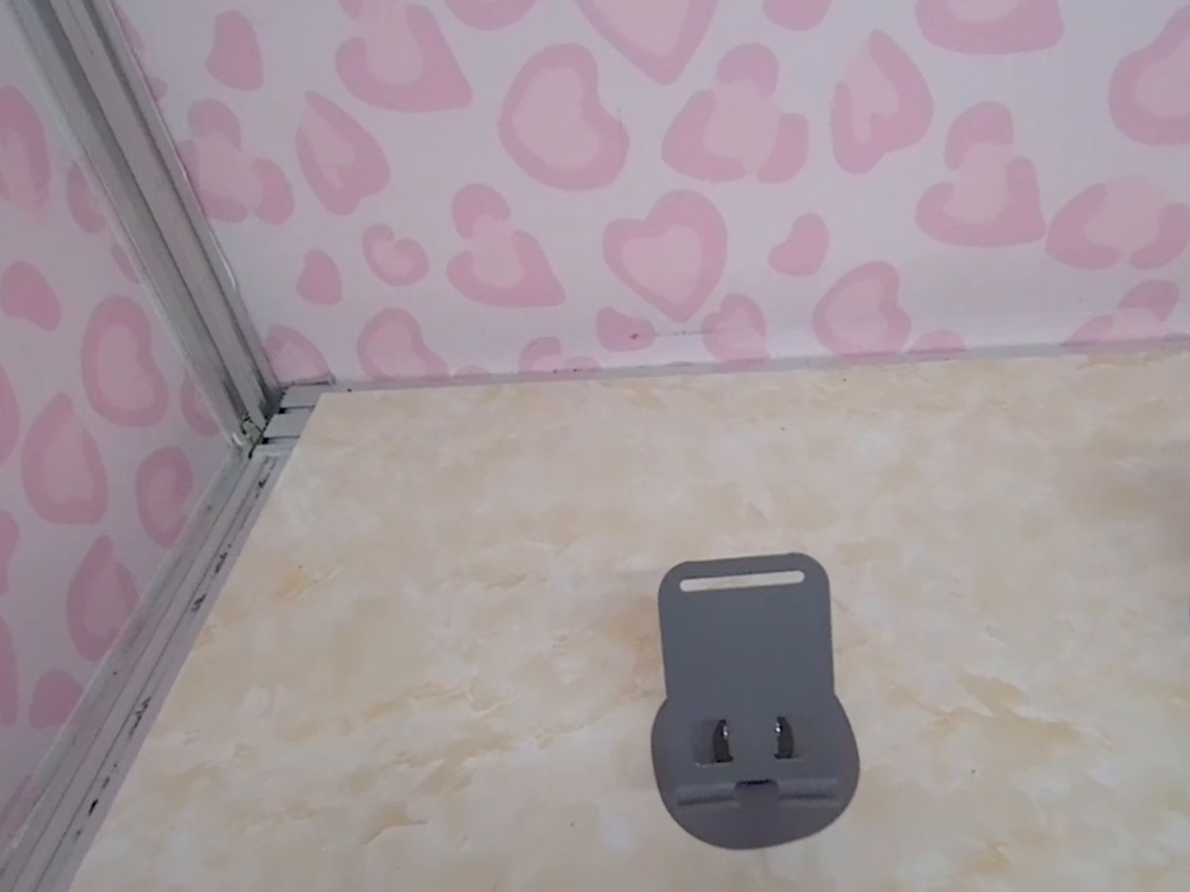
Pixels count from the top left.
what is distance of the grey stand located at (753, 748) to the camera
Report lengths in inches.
Approx. 12.7 inches
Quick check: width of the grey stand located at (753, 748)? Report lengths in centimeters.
Approx. 6.1 centimeters
